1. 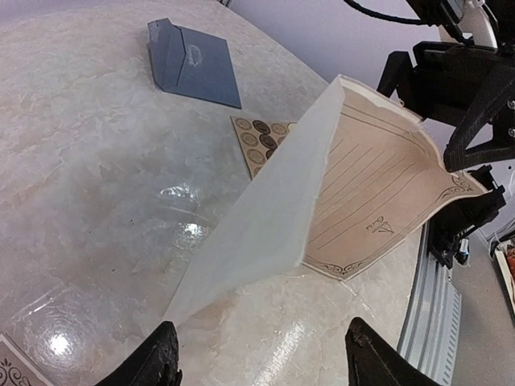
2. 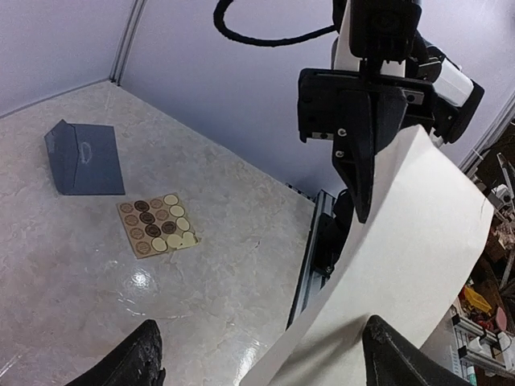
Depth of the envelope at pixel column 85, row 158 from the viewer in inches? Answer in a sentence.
The camera is 18.6 inches from the envelope at pixel column 85, row 158.

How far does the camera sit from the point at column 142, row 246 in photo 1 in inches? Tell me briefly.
Roughly 8.4 inches from the viewpoint.

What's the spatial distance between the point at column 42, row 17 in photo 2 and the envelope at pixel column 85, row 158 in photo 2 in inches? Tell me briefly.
Just about 13.4 inches.

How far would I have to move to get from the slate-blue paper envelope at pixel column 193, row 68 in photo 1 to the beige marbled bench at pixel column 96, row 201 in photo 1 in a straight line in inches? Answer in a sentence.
The distance is about 10.3 inches.

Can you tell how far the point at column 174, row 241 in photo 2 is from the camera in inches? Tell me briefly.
About 17.5 inches from the camera.

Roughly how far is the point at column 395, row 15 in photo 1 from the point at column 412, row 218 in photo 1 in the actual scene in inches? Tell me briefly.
~22.0 inches

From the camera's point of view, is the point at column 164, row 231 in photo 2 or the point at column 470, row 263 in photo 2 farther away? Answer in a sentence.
The point at column 164, row 231 in photo 2 lies farther out.

